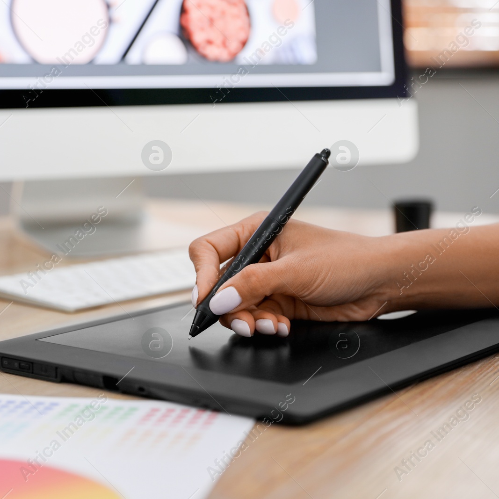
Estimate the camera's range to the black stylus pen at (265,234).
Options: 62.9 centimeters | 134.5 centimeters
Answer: 62.9 centimeters
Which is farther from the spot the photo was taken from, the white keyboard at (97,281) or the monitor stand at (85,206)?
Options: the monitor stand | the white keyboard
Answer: the monitor stand
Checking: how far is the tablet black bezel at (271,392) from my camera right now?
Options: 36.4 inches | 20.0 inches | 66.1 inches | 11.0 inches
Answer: 20.0 inches
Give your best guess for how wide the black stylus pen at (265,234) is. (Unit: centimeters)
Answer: 1.3 centimeters
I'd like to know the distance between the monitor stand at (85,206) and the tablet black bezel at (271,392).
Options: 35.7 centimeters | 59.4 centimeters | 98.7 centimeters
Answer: 59.4 centimeters
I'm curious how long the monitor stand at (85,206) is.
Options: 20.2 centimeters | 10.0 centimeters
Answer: 20.2 centimeters
